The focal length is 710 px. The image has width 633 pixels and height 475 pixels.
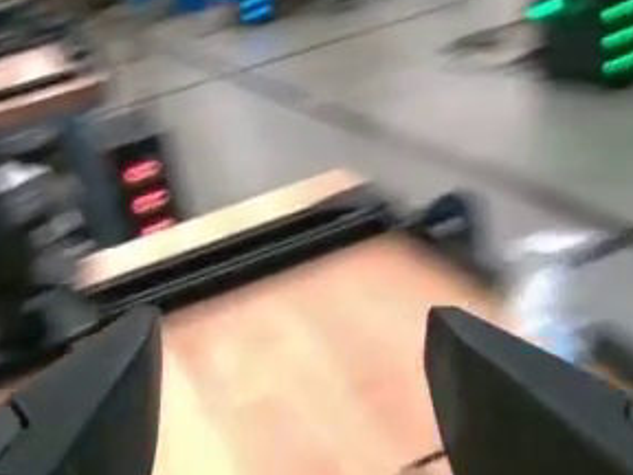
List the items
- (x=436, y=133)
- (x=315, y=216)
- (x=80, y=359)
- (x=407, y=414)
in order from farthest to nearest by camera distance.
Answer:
(x=436, y=133)
(x=315, y=216)
(x=407, y=414)
(x=80, y=359)

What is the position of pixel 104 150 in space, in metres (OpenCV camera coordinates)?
(-0.738, -0.301, 2.401)

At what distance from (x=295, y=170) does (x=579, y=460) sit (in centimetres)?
318.6

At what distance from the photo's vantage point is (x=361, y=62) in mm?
4845

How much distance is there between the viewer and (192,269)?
693mm

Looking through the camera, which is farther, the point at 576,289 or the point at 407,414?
the point at 576,289

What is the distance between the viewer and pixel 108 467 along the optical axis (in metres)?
0.073

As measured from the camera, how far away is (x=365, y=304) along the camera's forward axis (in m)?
0.610

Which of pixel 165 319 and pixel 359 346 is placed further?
pixel 165 319

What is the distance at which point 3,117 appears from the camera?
1.705m

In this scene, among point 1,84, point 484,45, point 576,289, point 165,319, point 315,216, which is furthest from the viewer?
point 484,45

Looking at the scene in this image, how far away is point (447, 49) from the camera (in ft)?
15.306

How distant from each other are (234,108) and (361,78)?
0.821 m

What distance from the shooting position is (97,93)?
1753mm

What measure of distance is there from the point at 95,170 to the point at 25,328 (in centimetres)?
130.1

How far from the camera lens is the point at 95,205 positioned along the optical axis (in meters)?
1.857

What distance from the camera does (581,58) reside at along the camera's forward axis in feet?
11.225

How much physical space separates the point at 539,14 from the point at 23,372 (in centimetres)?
340.1

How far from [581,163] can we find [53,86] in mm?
1941

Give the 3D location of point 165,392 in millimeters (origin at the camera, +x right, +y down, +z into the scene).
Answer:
(-118, 120, 546)

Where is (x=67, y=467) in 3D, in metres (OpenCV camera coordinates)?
(-0.022, 0.020, 0.061)

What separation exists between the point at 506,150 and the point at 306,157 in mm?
906

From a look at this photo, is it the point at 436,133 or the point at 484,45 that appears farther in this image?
the point at 484,45
